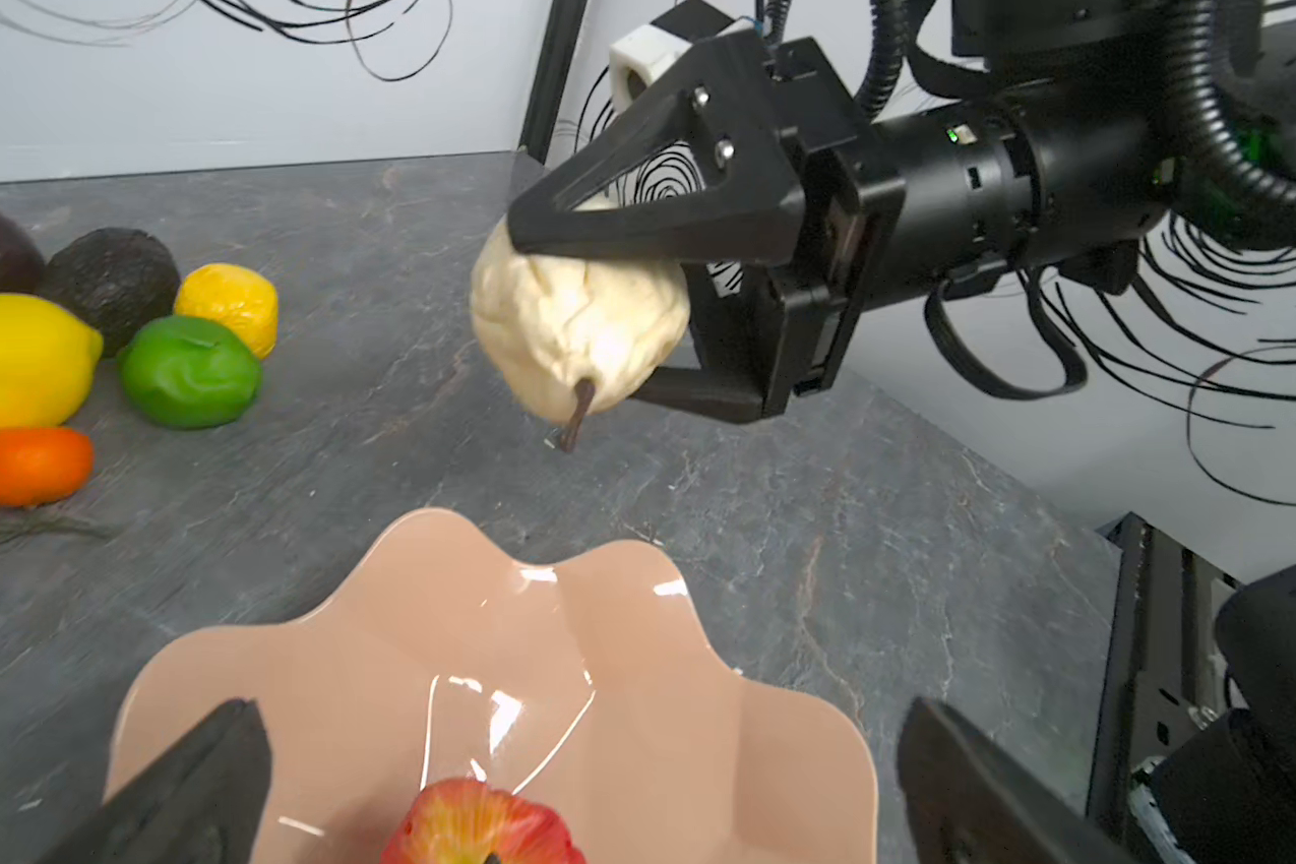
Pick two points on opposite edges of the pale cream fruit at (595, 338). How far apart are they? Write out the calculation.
Actual size ~ 5.9 cm
Edge pixels: (471, 308), (668, 356)
Size in the image = sqrt((668 - 471)**2 + (356 - 308)**2) = 203 px
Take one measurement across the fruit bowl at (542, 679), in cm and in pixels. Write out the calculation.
Actual size ~ 23.8 cm
Edge pixels: (117, 724), (852, 724)
Size in the image = 852 - 117 = 735 px
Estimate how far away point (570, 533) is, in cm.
37.8
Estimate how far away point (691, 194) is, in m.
0.179
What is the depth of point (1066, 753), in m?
0.360
